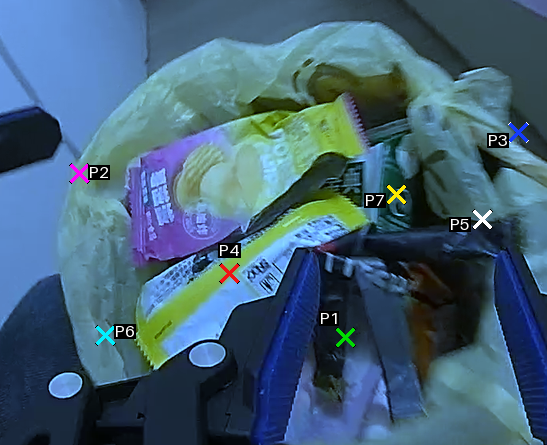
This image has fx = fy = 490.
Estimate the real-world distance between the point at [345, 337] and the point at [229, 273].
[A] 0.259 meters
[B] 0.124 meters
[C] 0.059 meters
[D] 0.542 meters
[C] 0.059 meters
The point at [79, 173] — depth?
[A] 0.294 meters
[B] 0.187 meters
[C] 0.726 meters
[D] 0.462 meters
[A] 0.294 meters
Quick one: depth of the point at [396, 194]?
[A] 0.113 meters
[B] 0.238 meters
[B] 0.238 meters
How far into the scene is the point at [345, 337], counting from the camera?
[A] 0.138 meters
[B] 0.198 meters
[B] 0.198 meters
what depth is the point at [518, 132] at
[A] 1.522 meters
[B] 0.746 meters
[B] 0.746 meters
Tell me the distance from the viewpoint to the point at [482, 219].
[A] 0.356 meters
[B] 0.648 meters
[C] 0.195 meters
[C] 0.195 meters
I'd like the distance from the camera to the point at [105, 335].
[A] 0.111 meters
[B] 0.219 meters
[B] 0.219 meters
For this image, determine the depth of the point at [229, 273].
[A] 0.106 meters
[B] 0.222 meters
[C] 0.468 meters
[B] 0.222 meters
